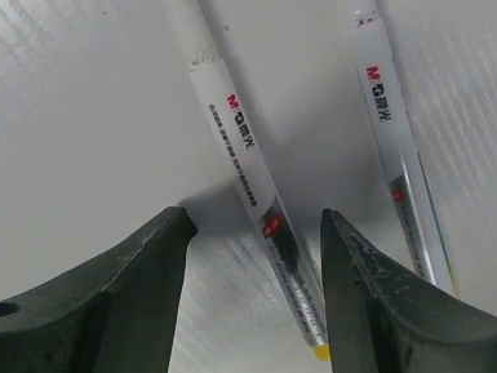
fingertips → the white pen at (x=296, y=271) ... 0.017 metres
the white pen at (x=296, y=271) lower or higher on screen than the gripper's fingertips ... lower
